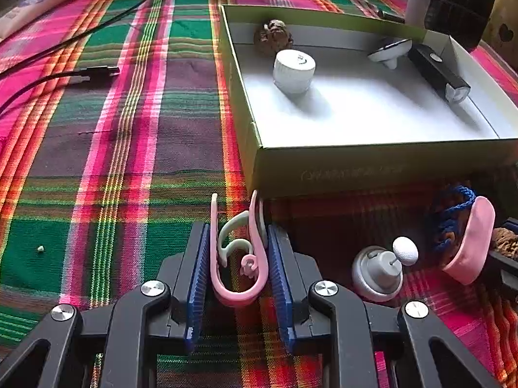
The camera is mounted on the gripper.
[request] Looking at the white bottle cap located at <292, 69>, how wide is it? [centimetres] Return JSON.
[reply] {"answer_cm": 2.6}
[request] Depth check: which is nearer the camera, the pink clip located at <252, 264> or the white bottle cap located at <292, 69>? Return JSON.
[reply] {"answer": "pink clip"}
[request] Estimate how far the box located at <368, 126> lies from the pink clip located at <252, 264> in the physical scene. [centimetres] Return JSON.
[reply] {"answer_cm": 12.3}
